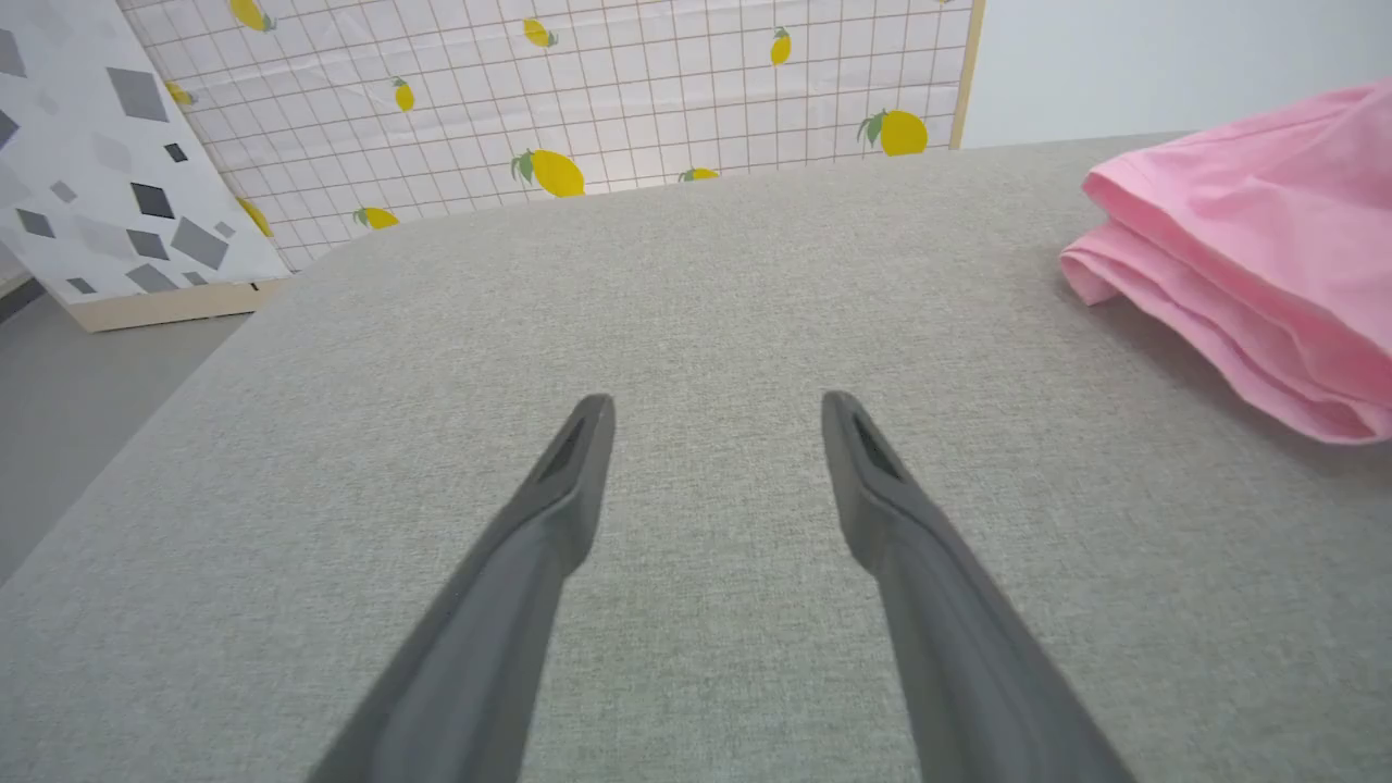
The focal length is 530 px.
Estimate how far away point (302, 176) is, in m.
0.907
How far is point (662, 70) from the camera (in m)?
0.817
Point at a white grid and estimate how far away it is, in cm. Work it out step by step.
Pixel: (655, 96)
Edge pixels: (197, 134), (949, 134)
Span in the image = 949 - 197 = 752 px
True span ~ 126.1 cm
Distance from the camera = focal length * true span / span in the image = 530 * 126.1 / 752 = 88.9 cm
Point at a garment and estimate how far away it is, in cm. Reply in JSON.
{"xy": [1240, 246], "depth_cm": 18.6}
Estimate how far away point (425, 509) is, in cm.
20.8
